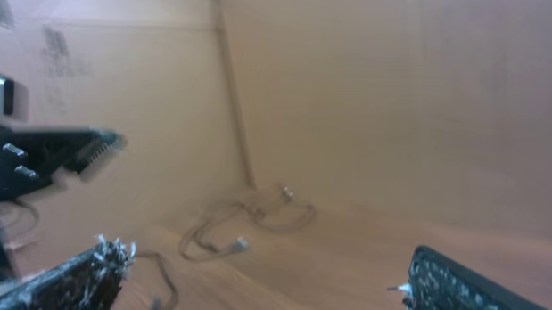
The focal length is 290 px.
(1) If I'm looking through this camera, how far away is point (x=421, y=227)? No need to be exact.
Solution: Maybe 66 cm.
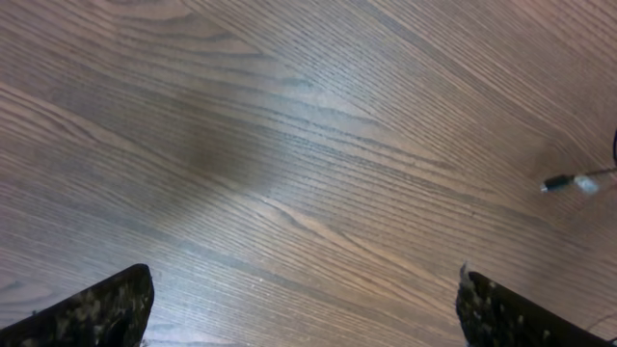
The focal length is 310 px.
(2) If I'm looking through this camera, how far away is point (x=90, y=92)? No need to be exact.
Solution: Maybe 26 cm.
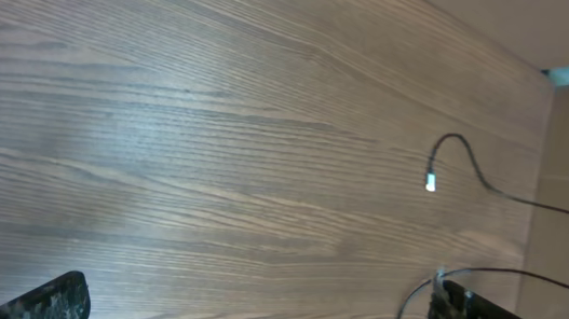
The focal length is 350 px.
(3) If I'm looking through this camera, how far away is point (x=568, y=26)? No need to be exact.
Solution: Maybe 64 cm.
